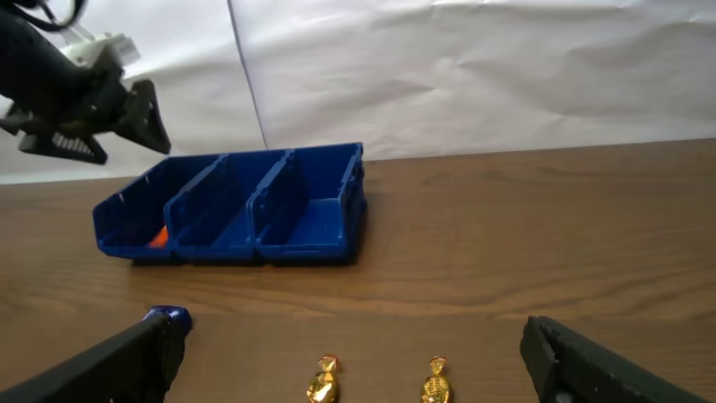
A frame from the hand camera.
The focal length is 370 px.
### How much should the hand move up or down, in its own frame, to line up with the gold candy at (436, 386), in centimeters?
15.3 cm down

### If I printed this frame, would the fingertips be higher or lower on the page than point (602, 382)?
higher

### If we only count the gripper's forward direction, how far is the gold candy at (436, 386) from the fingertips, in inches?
about 3.5 in

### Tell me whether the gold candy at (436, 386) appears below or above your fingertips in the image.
below

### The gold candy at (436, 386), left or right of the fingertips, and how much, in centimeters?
5.3 cm right

